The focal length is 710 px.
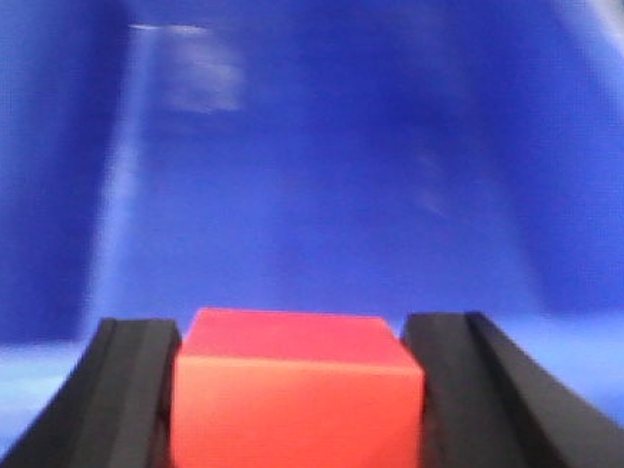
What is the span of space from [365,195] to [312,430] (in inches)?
16.60

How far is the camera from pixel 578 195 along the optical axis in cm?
38.1

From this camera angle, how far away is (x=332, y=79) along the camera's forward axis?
0.60m

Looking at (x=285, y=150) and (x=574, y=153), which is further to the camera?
(x=285, y=150)

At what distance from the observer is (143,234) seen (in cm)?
48.9

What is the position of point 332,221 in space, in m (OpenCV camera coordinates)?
(0.014, -0.009, 0.495)

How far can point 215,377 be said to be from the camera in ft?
0.30

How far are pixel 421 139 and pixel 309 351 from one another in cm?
46.8

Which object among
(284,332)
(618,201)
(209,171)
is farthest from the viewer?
(209,171)

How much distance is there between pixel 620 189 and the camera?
13.23 inches

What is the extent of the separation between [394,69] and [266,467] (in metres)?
0.54

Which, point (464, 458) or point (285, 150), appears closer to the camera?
point (464, 458)

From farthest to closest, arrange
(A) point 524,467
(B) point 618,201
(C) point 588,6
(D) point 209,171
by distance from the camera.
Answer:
(D) point 209,171 > (C) point 588,6 > (B) point 618,201 > (A) point 524,467

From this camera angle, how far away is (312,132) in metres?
0.56

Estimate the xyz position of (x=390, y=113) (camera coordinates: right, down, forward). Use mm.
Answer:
(63, -97, 567)

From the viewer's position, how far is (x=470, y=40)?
549mm

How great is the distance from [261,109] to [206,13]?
13.7 centimetres

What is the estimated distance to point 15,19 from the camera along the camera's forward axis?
0.44 m

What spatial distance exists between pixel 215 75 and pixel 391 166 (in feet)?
0.60

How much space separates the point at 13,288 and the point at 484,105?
348 millimetres

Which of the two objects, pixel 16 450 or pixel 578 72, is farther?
pixel 578 72

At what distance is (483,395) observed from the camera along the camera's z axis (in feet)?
0.30

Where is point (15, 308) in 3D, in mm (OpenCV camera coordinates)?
(-167, 42, 401)
